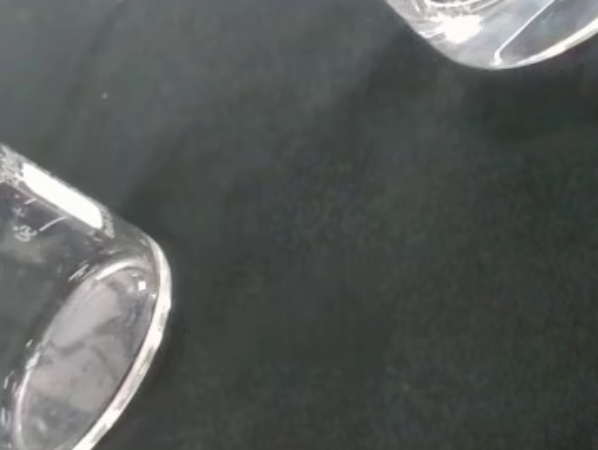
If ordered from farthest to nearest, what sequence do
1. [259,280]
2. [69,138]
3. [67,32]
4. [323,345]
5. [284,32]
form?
[67,32] → [69,138] → [284,32] → [259,280] → [323,345]

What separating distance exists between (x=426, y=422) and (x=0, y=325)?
96 mm

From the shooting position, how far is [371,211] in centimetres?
19.6

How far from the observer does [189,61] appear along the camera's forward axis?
11.82 inches

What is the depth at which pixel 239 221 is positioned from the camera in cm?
23.1

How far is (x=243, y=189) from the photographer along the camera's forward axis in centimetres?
23.8

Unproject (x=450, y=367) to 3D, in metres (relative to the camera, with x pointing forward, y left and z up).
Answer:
(0.159, -0.024, -0.022)

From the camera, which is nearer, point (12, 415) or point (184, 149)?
point (12, 415)

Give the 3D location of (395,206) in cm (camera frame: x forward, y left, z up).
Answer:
(19.1, -1.8, 0.3)

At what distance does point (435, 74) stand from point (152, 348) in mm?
85

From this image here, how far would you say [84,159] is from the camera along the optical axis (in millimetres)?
318

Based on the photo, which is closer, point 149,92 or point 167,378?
point 167,378

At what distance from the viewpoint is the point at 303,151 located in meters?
0.23

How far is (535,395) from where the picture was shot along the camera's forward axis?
144 mm

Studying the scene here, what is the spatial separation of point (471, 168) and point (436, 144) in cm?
1.4

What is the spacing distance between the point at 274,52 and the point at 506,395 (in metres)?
0.14

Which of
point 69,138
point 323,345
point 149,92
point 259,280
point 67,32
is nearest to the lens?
point 323,345

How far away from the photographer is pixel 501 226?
0.548ft

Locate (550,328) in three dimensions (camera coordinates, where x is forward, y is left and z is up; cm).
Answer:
(14.8, -3.7, -1.5)

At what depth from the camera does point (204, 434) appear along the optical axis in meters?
0.20

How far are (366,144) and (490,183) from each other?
4.1 centimetres

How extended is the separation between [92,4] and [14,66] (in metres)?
0.05
